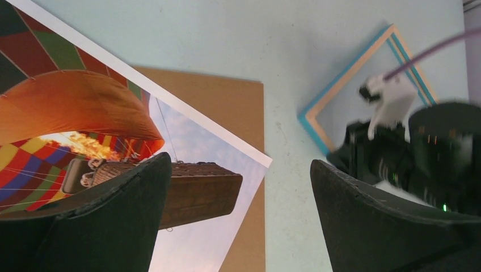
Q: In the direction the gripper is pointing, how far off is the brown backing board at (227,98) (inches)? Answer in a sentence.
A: In the gripper's forward direction, the gap from the tips to the brown backing board at (227,98) measures 8.0 in.
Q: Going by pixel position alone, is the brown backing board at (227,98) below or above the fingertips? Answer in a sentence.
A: The brown backing board at (227,98) appears above the fingertips in the 2D image.
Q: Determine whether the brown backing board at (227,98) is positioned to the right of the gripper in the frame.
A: no
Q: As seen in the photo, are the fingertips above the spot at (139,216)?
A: Yes.
